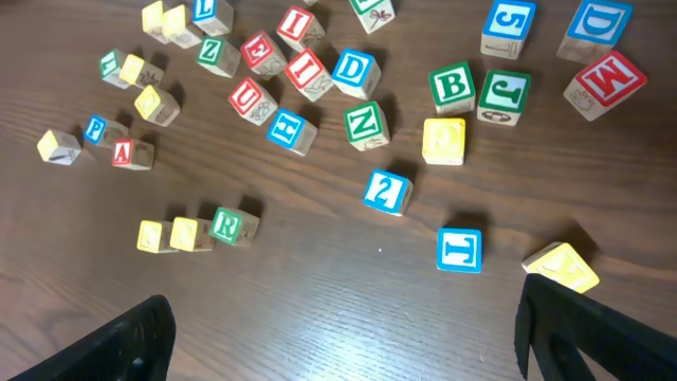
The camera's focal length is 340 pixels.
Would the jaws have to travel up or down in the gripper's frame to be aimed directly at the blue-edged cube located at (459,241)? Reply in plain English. For pointing at the blue-edged cube located at (459,241), the required vertical shift in the gripper frame is down.
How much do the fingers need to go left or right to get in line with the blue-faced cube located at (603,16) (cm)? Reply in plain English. Estimate: 18.2 centimetres right.
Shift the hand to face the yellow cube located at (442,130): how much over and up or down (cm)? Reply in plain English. Move the gripper 8.0 centimetres right and 0.3 centimetres up.
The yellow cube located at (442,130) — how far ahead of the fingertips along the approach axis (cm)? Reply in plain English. 18.4 centimetres ahead.
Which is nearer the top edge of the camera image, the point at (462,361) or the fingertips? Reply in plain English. The fingertips are nearer the top of the camera image than the point at (462,361).
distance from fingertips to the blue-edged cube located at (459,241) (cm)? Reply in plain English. It measures 17.5 centimetres.
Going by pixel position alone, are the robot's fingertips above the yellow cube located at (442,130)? No.
